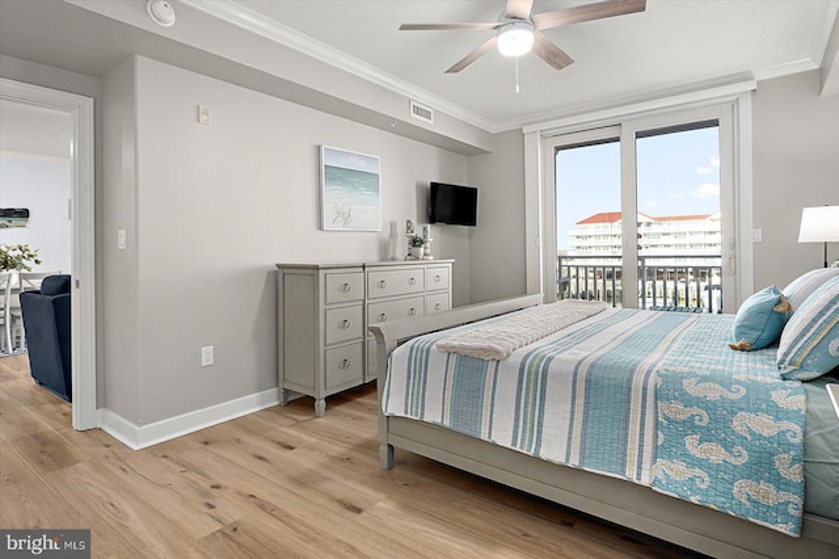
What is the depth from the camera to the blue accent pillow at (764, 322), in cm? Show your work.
Edge pixels: (775, 286), (743, 351)
True span across the view: about 28.9 cm
Span in pixels = sqrt((775 - 743)^2 + (351 - 286)^2) = 72 px
Focal length: about 450 px
Distance from the camera = focal length * true span / span in pixels = 450 * 28.9 / 72 = 180.6 cm
